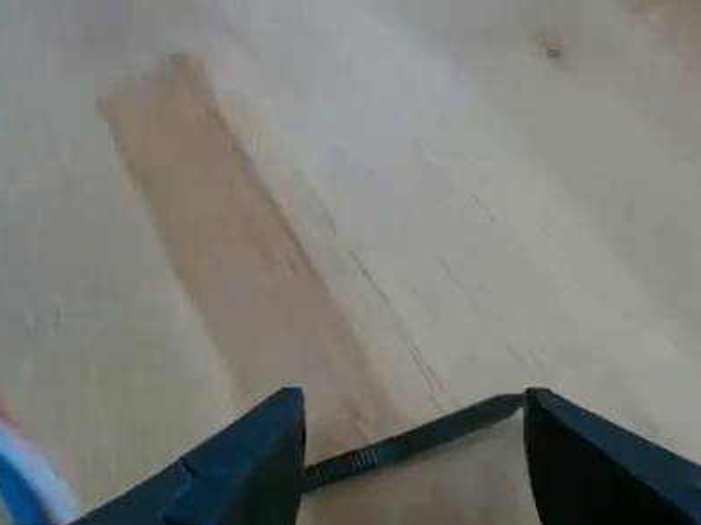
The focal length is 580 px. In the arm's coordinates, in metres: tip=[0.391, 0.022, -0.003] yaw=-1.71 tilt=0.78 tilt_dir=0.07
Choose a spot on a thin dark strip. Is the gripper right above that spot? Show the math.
Thin dark strip: at (410, 440)
Going straight down, the gripper lands at: (426, 424)
Error right in the image ≈ -0.004 m
Error up in the image ≈ -0.004 m
Image right, in the arm's axes = (cos(yaw), sin(yaw)) = (cos(-1.71), sin(-1.71)) = (-0.139, -0.990)
Image up, in the arm's axes = (-sin(yaw), cos(yaw)) = (0.990, -0.139)
Move = error right × image right + error up × image up = -0.004 × (-0.139, -0.990) + (-0.004) × (0.990, -0.139) = (-0.003, 0.005) m
Goal = tip + move = (0.391, 0.022) + (-0.003, 0.005) = (0.388, 0.027) m
Distance to move = √((-0.003)² + 0.005²) = 0.006 m
Lined up (within 0.02 m)? 0.006 < 0.02, so yes
